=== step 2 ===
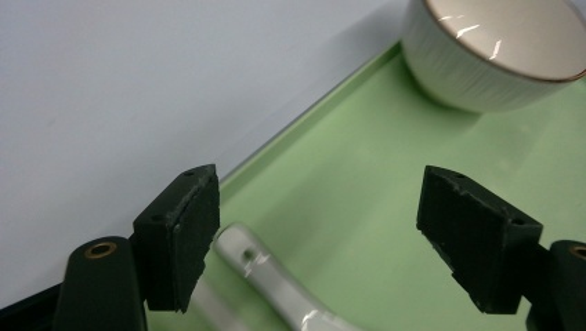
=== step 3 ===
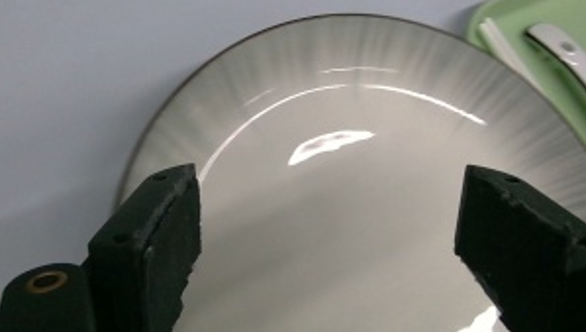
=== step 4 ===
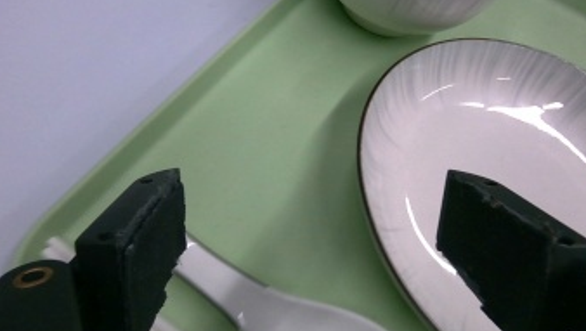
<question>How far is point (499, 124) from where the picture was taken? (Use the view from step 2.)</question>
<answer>23.3 cm.</answer>
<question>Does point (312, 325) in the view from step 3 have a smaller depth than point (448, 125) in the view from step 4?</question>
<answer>Yes.</answer>
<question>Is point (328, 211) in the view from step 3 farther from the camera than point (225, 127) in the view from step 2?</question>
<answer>No.</answer>
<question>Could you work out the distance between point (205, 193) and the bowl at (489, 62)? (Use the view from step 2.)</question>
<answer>16.6 cm.</answer>
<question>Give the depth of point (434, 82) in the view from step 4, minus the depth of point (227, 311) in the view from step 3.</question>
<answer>6.7 cm.</answer>
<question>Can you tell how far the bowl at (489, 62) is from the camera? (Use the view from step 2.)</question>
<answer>16.2 cm.</answer>
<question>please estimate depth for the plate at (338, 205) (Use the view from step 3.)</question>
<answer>16.8 cm.</answer>
